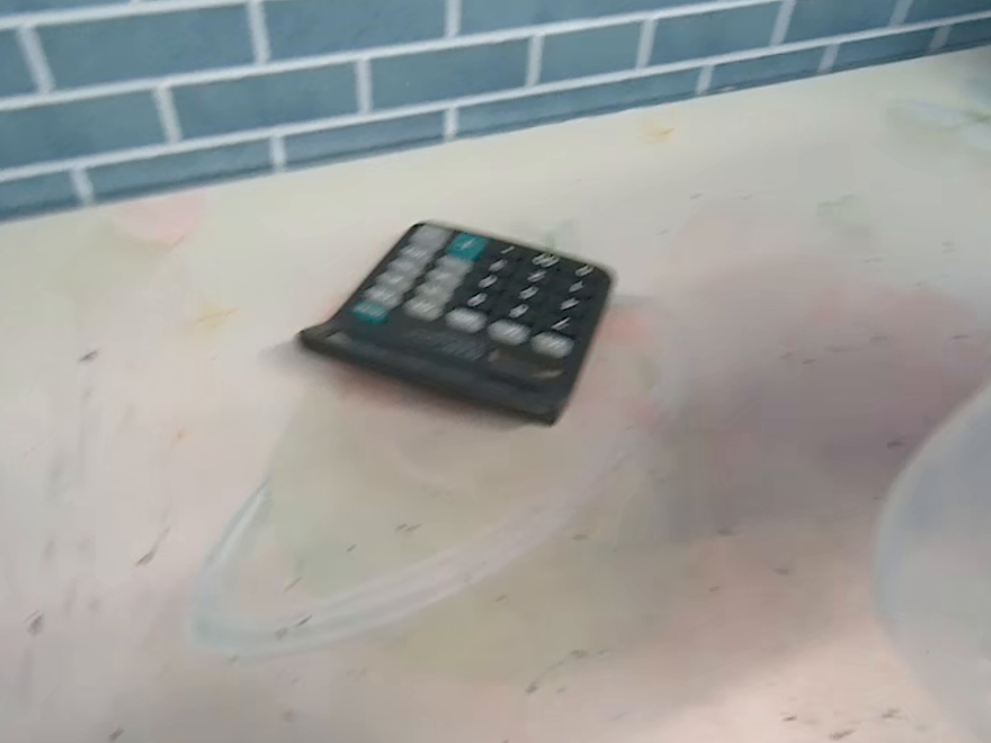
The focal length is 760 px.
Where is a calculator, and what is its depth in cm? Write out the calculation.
Location: (475, 313)
Endpoints: (366, 278), (586, 350)
Apparent size = √((586 − 366)² + (350 − 278)²) = 231 px
Actual size ≈ 11.4 cm
Distance = focal length × actual size / apparent size = 760 × 11.4 / 231 = 37.5 cm
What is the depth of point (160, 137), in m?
0.464
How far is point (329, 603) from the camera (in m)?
0.283
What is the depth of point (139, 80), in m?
0.438
